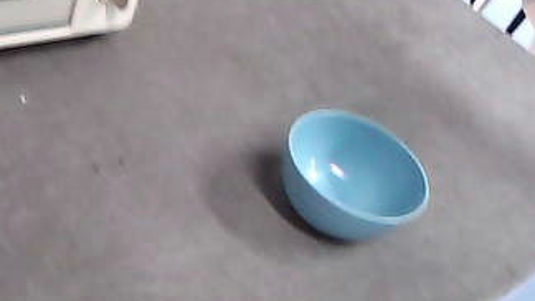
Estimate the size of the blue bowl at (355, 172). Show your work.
Physical span ≈ 11.7 cm
Edges: (293, 122), (397, 226)
Span in pixels = √((397 − 293)² + (226 − 122)²) = 147 px
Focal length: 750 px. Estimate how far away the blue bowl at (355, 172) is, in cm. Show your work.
Distance = focal length × physical span ÷ span in pixels = 750 × 11.7 ÷ 147 = 59.7 cm
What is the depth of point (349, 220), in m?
0.566
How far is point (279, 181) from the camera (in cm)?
64.1
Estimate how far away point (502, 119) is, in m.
0.816
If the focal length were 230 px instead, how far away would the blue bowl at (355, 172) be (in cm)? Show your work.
Distance = focal length × physical span ÷ span in pixels = 230 × 11.7 ÷ 147 = 18.3 cm
